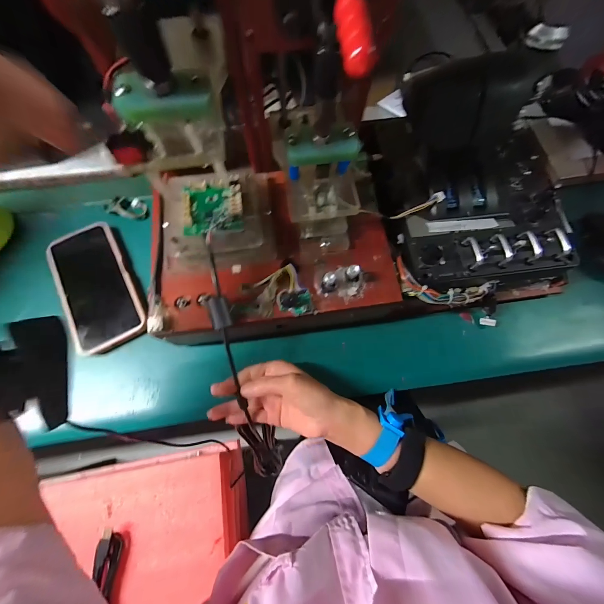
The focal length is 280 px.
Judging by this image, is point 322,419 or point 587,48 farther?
point 587,48

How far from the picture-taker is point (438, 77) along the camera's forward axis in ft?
0.903

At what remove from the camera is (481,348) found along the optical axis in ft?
1.132

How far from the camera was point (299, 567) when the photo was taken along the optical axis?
20.5 centimetres

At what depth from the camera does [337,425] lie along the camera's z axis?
0.874 ft

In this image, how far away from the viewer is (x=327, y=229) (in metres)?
0.283

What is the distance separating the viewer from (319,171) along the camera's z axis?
0.263 meters

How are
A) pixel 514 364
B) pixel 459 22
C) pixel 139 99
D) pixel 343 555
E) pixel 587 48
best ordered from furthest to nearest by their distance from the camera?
pixel 587 48, pixel 459 22, pixel 514 364, pixel 343 555, pixel 139 99

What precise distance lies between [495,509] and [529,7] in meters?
0.769

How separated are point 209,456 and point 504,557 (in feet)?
1.313

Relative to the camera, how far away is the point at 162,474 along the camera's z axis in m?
0.441

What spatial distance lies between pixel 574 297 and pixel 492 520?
296 millimetres

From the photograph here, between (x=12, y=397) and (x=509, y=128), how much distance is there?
502 millimetres

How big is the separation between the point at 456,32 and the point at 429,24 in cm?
6.3

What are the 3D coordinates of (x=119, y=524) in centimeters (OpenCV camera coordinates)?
(-27.4, 33.2, 41.5)

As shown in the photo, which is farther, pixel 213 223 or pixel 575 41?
pixel 575 41

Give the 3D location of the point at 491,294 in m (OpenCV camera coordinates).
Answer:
(0.223, -0.009, 0.329)

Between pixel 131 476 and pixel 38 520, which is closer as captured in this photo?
pixel 38 520

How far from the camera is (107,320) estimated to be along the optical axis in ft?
1.720

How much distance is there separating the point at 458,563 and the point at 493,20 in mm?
835

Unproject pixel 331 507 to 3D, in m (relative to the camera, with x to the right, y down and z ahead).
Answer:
(0.038, 0.271, 0.368)

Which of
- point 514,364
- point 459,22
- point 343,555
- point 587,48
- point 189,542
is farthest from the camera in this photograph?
point 587,48

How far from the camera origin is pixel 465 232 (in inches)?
12.11
